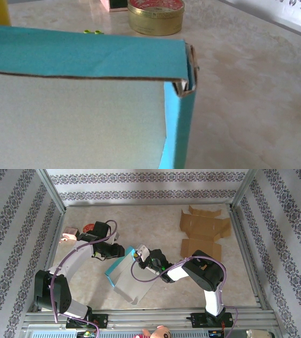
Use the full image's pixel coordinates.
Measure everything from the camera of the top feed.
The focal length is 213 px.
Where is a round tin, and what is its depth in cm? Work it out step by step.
Position in the image: (156, 12)
Edges: (128, 14), (183, 14)
Size in the image = 183 − 128 = 55 px
Real size ≈ 9.0 cm
Depth = focal length × real size ÷ size in the image = 213 × 9.0 ÷ 55 = 34.9 cm
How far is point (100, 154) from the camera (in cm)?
9.7
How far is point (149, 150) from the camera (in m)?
0.097
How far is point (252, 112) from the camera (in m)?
0.239
